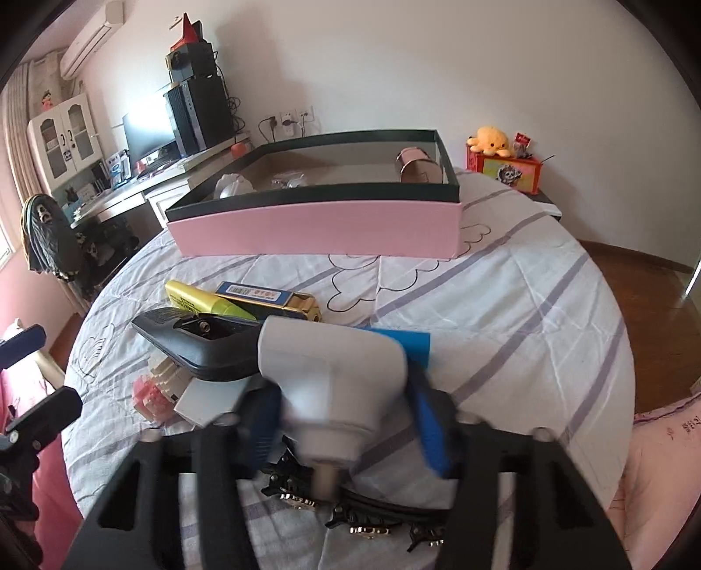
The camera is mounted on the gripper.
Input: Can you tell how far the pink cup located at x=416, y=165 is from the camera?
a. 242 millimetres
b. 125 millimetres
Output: a
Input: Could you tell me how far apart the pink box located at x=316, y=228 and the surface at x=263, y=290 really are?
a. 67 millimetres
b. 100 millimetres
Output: a
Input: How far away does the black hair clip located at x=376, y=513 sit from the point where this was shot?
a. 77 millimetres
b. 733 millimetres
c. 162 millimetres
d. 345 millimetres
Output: a
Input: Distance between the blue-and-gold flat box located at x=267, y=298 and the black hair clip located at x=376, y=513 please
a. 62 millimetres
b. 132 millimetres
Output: b
